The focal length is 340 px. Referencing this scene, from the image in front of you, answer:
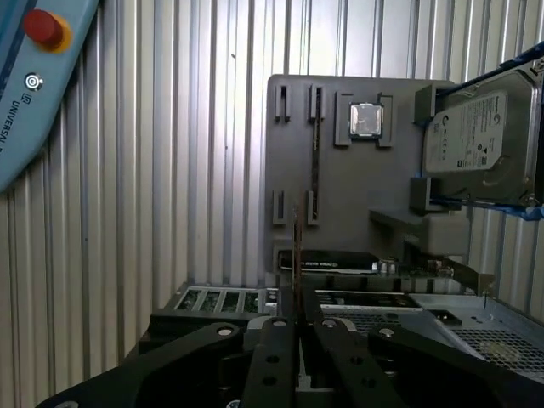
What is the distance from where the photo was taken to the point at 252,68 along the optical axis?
36.0cm

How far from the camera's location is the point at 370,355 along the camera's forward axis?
0.284 ft

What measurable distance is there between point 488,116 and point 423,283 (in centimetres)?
20.4

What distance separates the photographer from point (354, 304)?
1.100 feet

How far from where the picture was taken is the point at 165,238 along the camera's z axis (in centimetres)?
37.3

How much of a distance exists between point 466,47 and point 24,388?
63.5cm

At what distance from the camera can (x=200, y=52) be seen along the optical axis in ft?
1.172

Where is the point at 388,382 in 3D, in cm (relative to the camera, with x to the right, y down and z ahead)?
(2.6, 4.0, 7.5)

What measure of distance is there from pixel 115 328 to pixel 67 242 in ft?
0.365

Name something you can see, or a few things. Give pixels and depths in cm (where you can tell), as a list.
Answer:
- ram (296, 256)
- grey tray (340, 195): 36.6 cm

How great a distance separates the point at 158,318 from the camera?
243 mm

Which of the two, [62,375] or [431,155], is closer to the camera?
[431,155]

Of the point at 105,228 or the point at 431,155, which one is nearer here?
the point at 431,155

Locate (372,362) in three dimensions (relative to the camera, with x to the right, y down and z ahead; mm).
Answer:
(25, 39, 83)

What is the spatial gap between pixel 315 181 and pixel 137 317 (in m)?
0.253

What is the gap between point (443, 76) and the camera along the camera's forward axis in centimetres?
36.7

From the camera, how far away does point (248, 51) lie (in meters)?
0.359

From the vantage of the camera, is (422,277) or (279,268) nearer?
(422,277)
